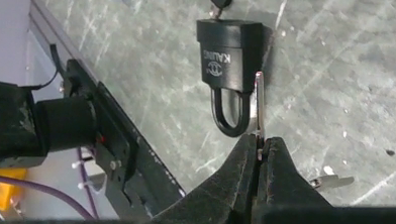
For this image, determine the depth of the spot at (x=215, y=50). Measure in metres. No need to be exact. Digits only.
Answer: 0.32
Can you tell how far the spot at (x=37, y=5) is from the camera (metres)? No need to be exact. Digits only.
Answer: 0.74
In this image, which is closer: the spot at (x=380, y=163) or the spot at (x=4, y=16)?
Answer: spot at (x=380, y=163)
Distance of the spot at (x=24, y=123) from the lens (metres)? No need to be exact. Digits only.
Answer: 0.51
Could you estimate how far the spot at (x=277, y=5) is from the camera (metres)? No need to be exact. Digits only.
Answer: 0.30
